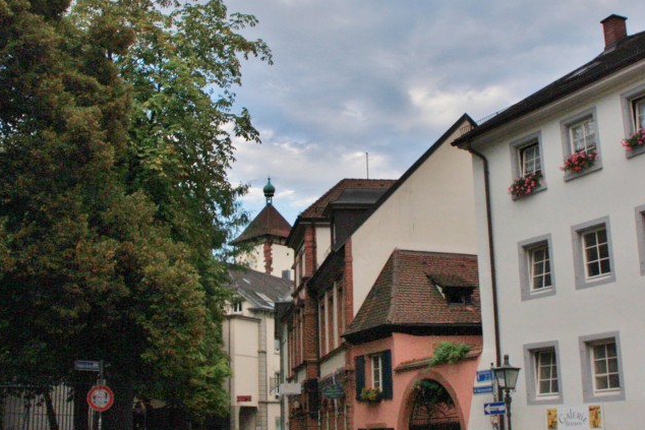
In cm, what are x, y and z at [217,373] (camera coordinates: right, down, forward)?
(-627, 946, 5534)

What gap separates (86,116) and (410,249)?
13.6 metres

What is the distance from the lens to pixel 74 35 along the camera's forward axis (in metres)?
22.1

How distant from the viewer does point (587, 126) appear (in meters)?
20.0

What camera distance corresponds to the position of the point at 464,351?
22.6 m

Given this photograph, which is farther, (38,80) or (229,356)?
(229,356)

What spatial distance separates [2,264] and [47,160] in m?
2.55

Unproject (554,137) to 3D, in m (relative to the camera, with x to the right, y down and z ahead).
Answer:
(5.17, -1.72, 20.61)

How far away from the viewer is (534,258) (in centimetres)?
2095

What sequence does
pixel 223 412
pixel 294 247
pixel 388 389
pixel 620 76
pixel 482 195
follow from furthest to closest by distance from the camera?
pixel 223 412 → pixel 294 247 → pixel 388 389 → pixel 482 195 → pixel 620 76

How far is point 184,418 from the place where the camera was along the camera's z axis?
66487 mm

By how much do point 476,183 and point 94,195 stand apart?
9167mm

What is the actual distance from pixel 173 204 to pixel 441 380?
885cm

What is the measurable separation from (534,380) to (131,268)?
9091 millimetres

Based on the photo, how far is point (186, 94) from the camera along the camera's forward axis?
2678cm

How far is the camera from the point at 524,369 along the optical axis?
20.3m

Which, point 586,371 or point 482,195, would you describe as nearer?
point 586,371

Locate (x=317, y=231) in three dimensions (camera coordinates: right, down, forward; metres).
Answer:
(-0.19, 0.68, 38.75)

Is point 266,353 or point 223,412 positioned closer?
point 223,412

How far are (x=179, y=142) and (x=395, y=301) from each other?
782 cm

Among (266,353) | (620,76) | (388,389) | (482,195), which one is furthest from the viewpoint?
(266,353)

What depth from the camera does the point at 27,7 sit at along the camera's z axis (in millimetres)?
19092

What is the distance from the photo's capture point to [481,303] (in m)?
21.7
